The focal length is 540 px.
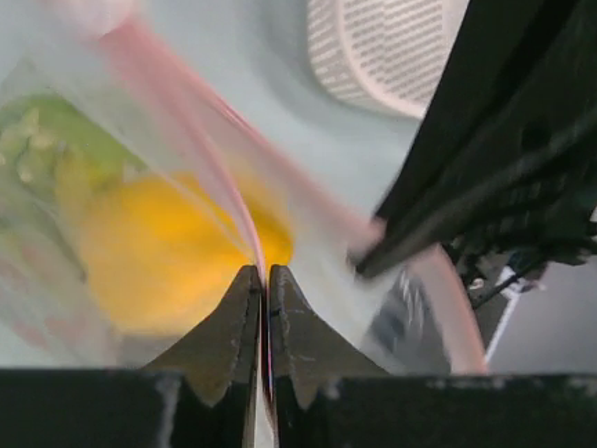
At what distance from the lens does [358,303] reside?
0.551 metres

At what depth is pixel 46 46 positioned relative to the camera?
40.2 cm

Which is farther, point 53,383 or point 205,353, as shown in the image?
point 205,353

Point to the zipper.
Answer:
(169,86)

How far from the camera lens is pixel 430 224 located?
183 millimetres

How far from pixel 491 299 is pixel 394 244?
1.644ft

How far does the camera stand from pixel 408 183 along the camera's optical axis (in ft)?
0.593

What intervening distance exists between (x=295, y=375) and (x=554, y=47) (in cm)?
11.4

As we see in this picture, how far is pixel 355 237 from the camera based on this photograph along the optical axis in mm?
199

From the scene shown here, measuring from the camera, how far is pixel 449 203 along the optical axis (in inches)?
6.97

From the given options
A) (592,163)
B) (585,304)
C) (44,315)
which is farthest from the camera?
(585,304)

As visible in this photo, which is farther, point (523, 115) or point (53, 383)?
point (523, 115)

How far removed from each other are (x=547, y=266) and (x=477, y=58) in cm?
62.1

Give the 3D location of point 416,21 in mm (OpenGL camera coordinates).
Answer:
(132, 227, -606)

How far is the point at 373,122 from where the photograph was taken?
57.0 centimetres

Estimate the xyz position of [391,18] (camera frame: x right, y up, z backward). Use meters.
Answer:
(0.101, 0.223, -0.586)

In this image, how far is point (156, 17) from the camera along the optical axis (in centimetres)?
44.9

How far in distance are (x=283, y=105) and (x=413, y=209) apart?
1.155ft
